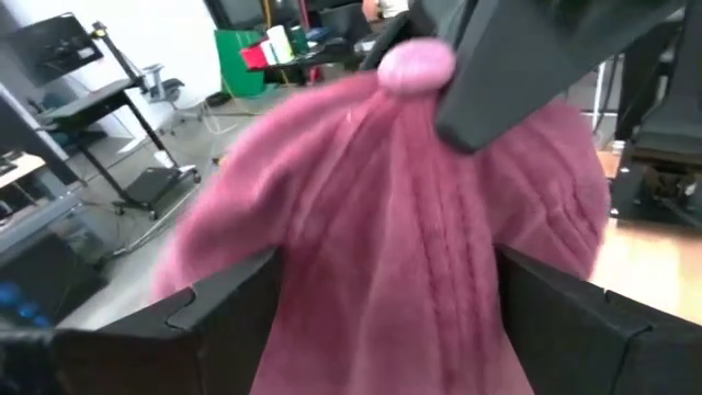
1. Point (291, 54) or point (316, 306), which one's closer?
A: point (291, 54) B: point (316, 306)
B
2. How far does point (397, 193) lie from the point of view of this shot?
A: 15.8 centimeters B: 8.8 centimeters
B
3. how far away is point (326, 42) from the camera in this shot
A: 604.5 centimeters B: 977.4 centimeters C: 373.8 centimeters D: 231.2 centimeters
D
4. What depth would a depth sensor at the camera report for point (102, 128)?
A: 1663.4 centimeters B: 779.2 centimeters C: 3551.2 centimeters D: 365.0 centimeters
D
